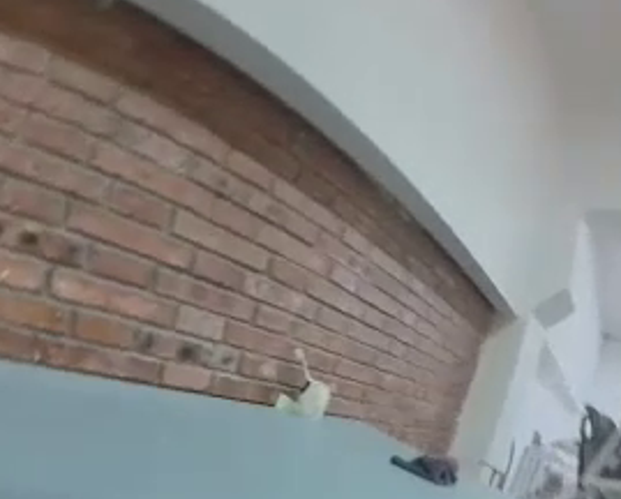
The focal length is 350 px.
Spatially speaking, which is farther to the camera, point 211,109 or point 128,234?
point 211,109

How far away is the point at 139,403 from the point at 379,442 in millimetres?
611

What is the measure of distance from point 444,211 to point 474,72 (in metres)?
0.56

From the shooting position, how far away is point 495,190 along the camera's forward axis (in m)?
1.29

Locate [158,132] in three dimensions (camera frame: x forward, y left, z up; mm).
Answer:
(663, 282, 234)

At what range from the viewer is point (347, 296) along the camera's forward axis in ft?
3.26

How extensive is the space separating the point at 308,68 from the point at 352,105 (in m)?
0.13

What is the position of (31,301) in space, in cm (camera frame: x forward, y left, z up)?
(49.4, 46.5, -5.4)

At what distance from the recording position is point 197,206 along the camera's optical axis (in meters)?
0.71

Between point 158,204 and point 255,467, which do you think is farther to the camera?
point 158,204

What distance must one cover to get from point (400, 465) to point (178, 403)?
1.567 feet

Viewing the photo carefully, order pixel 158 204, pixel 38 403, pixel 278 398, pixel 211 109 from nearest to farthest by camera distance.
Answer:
pixel 38 403 < pixel 158 204 < pixel 211 109 < pixel 278 398

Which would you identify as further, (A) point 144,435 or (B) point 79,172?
(B) point 79,172

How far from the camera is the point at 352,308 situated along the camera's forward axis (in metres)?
1.00

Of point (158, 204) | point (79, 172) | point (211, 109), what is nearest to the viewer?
point (79, 172)

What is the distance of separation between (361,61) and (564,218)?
5.712 ft

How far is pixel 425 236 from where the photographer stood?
1.26m

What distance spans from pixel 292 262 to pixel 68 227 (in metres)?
0.49

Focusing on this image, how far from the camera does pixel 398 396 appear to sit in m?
1.18

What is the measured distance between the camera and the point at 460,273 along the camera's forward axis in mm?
1459

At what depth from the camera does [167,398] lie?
57.9cm

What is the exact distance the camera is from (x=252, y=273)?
789 millimetres

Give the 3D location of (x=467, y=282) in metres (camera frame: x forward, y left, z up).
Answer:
(1.509, -0.699, -0.121)
